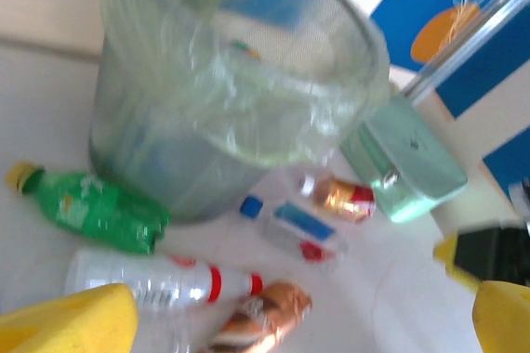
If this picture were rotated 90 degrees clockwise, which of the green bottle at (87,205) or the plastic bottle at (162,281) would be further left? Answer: the plastic bottle
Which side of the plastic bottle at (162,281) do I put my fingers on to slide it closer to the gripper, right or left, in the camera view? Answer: left
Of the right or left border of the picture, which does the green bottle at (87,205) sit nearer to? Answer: left
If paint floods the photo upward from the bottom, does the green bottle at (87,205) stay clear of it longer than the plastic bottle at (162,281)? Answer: yes
